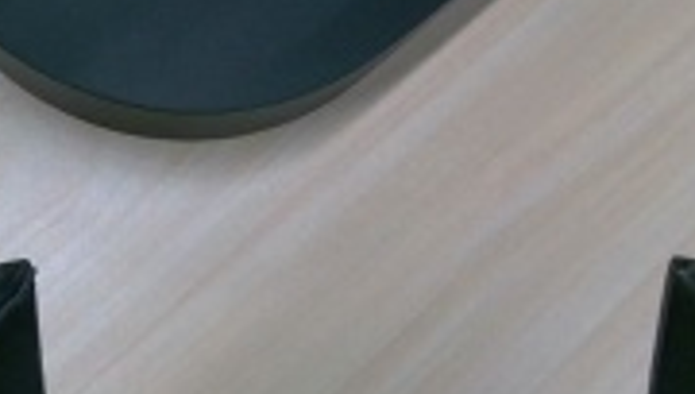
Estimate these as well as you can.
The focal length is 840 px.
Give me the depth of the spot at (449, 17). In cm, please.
about 25.2 cm
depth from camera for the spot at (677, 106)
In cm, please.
about 26.7 cm
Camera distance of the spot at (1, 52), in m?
about 0.198 m
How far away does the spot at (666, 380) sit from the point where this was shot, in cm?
about 9.7 cm
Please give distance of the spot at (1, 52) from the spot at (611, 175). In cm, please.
about 17.4 cm
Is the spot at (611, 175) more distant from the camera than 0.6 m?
no
